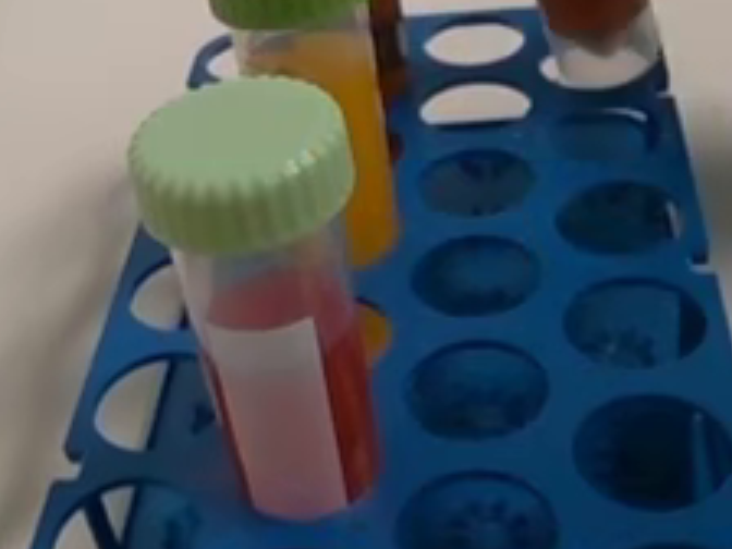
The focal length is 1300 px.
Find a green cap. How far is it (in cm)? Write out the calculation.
Location: (243, 165)
Edge pixels: (137, 193), (347, 140)
Apparent size = √((347 - 137)² + (193 - 140)²) = 217 px
Physical size ≈ 3.3 cm
Distance = focal length × physical size / apparent size = 1300 × 3.3 / 217 = 19.8 cm
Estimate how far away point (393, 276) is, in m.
0.280
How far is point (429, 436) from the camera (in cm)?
23.8
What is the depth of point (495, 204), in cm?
30.0
